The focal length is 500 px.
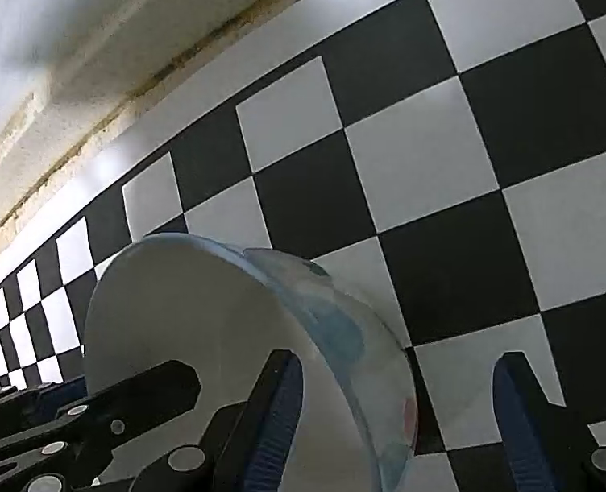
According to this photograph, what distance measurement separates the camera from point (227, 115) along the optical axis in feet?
0.612

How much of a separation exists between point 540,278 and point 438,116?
5.4 cm

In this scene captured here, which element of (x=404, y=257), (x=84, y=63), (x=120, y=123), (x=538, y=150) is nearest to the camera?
(x=538, y=150)

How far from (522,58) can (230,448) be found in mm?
120

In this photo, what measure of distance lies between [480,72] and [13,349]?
0.392m

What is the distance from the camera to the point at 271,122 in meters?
0.174

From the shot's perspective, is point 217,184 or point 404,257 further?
point 217,184

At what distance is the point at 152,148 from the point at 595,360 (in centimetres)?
19.1

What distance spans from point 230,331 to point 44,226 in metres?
0.180

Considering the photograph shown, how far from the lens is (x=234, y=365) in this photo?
191 millimetres

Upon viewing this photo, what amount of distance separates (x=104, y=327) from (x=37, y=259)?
0.184 meters

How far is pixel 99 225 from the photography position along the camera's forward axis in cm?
24.7

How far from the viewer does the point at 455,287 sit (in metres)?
0.139

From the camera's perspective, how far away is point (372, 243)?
0.154 metres

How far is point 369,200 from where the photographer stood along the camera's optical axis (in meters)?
0.153

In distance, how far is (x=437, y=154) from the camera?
0.139 meters

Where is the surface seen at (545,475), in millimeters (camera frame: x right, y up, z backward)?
(38, -38, -69)

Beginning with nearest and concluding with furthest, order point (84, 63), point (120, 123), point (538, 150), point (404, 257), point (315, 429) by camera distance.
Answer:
point (538, 150) < point (404, 257) < point (315, 429) < point (84, 63) < point (120, 123)

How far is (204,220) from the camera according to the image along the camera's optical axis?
19.7 centimetres

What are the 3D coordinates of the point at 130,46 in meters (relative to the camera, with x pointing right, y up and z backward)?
(-0.076, 0.082, -0.191)

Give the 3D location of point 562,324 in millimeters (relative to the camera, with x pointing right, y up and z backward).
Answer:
(69, -22, -121)

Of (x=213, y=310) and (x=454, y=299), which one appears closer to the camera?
(x=454, y=299)

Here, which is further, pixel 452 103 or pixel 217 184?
pixel 217 184
